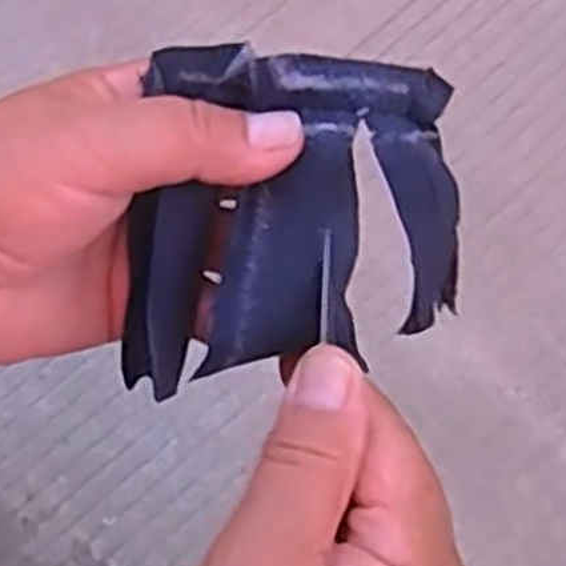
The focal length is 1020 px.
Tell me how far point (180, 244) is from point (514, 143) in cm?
77.7

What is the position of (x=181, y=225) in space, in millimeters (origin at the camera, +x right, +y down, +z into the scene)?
(-31, -17, 304)

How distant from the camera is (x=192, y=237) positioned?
0.31 m

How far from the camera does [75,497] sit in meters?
0.89

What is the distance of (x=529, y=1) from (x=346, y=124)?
0.85 metres

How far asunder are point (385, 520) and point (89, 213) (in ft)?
0.37

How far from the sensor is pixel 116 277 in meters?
0.33

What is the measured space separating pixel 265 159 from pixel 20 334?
92 mm

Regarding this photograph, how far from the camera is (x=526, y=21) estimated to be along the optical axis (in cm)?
107.4

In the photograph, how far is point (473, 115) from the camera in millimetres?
1034

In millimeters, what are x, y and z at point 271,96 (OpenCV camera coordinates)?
(-4, -53, 296)

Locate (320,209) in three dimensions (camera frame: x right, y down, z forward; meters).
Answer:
(0.010, -0.021, 0.296)

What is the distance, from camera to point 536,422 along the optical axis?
0.95m

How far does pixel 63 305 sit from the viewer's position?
314 mm

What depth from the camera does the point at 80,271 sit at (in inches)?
12.44

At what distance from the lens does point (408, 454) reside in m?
0.28
